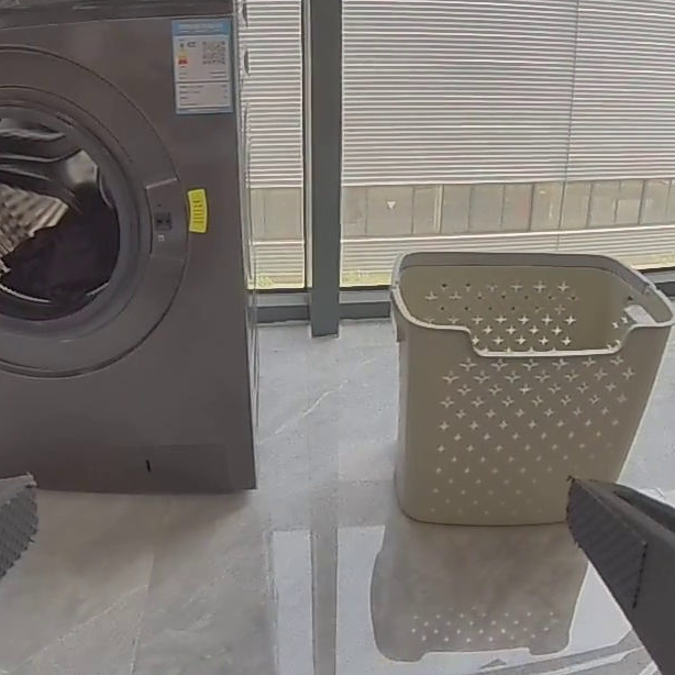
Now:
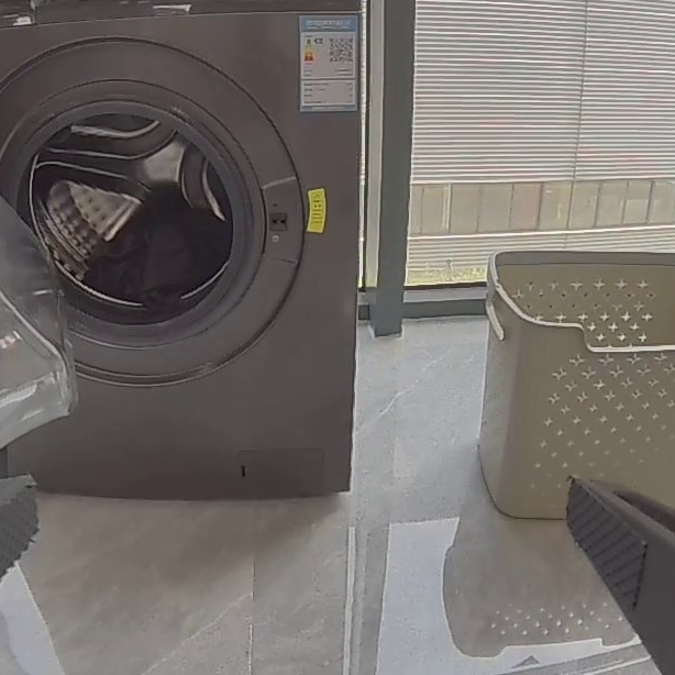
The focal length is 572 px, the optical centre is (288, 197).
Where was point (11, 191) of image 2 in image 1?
out of view
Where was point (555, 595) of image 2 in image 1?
[453, 602]
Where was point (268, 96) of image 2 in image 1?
[146, 100]
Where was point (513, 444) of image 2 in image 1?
[413, 448]
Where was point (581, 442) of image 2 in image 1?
[481, 448]
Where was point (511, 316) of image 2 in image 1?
[402, 319]
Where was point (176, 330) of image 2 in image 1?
[75, 326]
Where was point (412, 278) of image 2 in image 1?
[363, 279]
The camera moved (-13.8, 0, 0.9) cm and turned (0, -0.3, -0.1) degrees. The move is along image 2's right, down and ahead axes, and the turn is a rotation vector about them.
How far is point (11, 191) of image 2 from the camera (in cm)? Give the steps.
In image 1: out of view, so can't triangulate
Estimated depth ≈ 66.5 cm
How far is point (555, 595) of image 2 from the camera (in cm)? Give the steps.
In image 1: (453, 602)
Lens distortion: too large to triangulate
Estimated depth ≈ 61.3 cm
